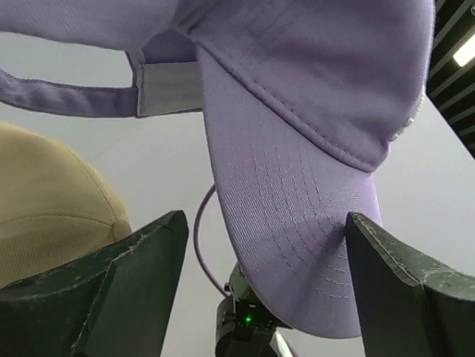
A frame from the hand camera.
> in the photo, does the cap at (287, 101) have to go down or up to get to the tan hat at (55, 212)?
Down.
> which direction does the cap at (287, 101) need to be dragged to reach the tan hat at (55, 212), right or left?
Left.
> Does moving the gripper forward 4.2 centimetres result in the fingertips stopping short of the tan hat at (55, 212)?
No.
